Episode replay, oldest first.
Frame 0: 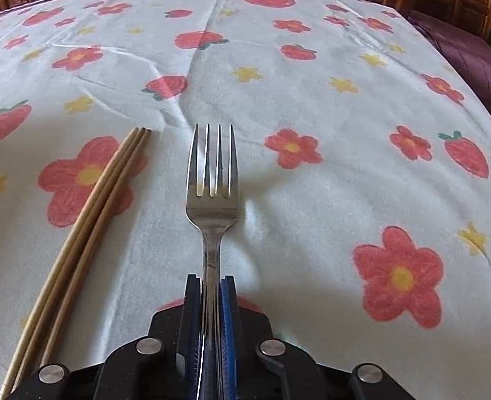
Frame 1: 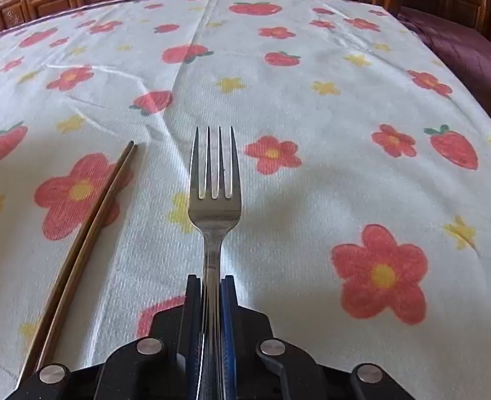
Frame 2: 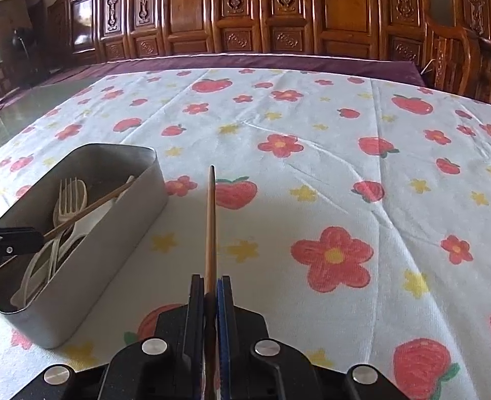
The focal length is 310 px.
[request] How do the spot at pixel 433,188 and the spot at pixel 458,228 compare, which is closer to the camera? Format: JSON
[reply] {"value": "spot at pixel 458,228"}
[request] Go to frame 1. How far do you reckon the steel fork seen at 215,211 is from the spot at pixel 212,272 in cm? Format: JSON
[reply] {"value_cm": 3.2}
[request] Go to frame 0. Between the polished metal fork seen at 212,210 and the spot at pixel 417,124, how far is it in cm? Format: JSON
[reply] {"value_cm": 18.3}
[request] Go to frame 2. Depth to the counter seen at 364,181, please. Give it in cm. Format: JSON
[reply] {"value_cm": 31.8}
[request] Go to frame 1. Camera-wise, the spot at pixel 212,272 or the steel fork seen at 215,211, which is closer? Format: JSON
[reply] {"value": "spot at pixel 212,272"}
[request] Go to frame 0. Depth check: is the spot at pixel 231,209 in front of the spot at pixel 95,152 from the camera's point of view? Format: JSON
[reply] {"value": true}
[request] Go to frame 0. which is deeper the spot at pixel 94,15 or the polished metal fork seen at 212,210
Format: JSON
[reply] {"value": "spot at pixel 94,15"}
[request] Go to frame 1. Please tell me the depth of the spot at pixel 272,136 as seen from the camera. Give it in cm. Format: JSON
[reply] {"value_cm": 20.6}
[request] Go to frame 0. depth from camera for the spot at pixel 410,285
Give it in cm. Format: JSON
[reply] {"value_cm": 13.6}
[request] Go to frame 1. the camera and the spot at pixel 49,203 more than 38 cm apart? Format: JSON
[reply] {"value": false}
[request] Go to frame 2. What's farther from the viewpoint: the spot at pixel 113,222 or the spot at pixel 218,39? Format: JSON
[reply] {"value": "spot at pixel 218,39"}
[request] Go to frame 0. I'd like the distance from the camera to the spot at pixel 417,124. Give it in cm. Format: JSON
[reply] {"value_cm": 22.0}
